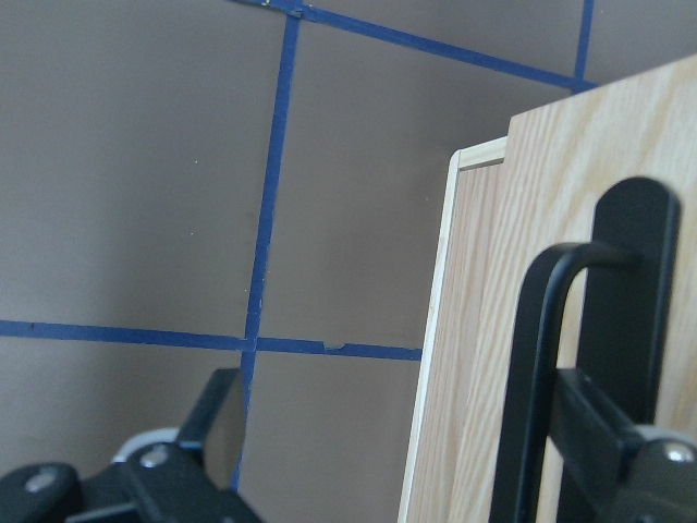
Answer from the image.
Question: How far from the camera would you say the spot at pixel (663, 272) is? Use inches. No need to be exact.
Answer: Close to 6in.

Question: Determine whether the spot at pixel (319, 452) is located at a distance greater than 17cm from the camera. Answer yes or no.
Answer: yes

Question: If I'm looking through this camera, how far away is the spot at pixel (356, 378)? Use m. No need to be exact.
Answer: It's about 0.38m away.

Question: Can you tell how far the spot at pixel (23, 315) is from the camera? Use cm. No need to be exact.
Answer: About 32cm.

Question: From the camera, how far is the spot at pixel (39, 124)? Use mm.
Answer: Roughly 313mm.

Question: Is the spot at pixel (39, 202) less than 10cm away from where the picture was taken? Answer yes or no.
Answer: no

